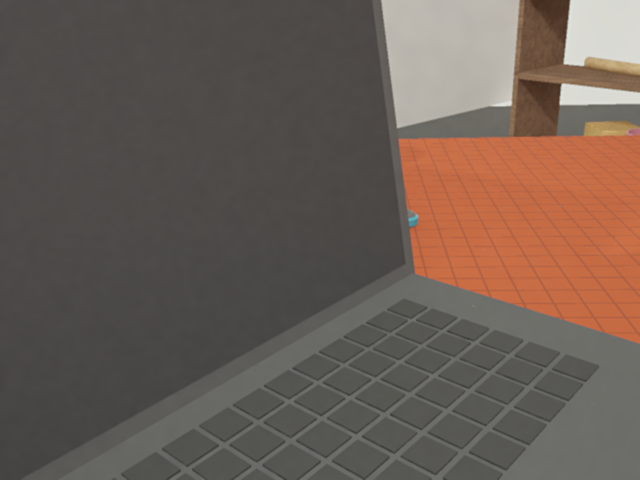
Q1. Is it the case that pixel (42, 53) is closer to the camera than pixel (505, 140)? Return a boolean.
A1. True

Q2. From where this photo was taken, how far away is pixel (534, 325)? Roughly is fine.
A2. Approx. 14 inches

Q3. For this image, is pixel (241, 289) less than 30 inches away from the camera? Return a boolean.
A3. True

